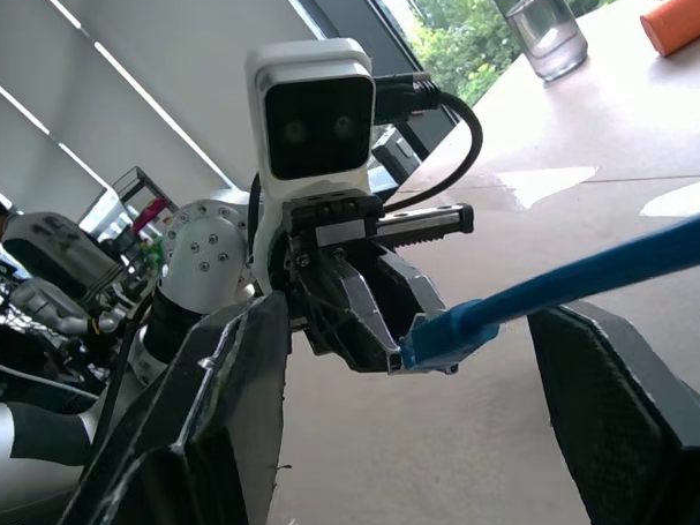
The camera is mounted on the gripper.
What's the depth of the spot at pixel (324,283) in this frame in cm? Return JSON.
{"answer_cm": 15.8}

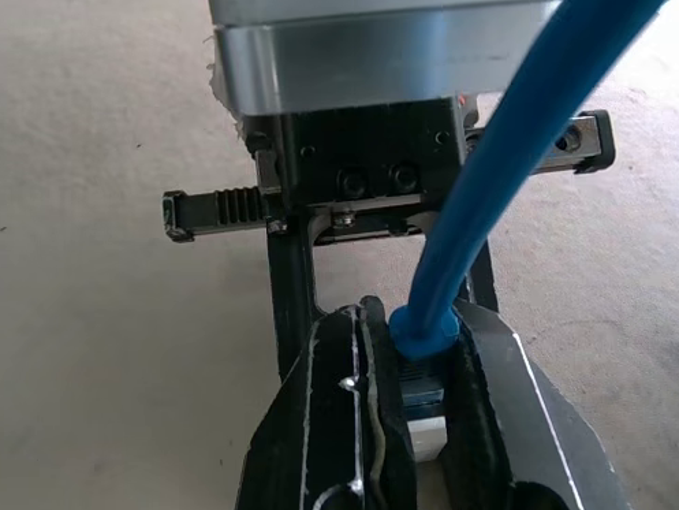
What's the depth of the spot at pixel (243,11) in this frame in cm? Return JSON.
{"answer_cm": 6.9}

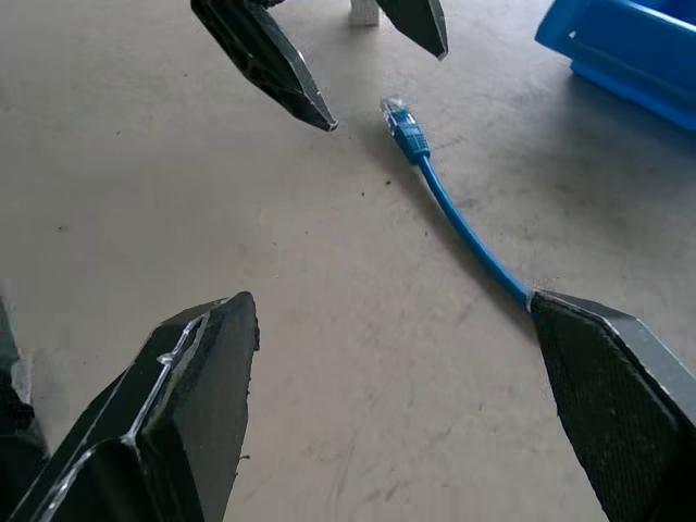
What's the depth of the spot at pixel (72,367) in this frame in cm? Return JSON.
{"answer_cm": 16.1}

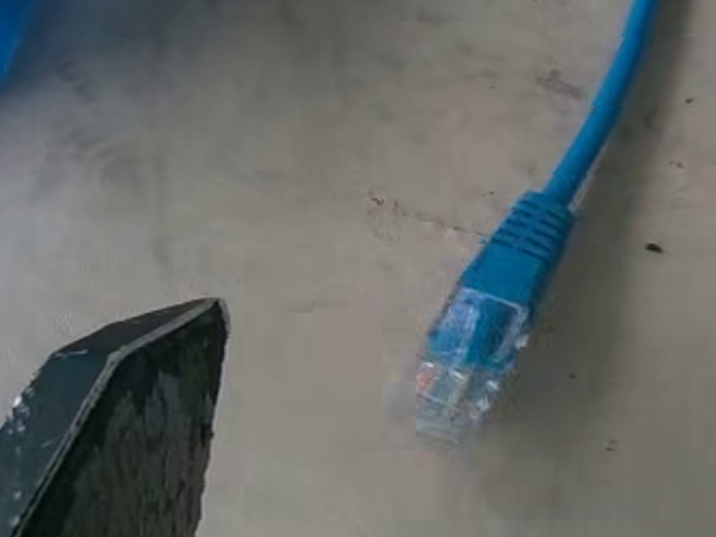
What's the depth of the spot at pixel (507,471) in this frame in cm? Return JSON.
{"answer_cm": 11.4}

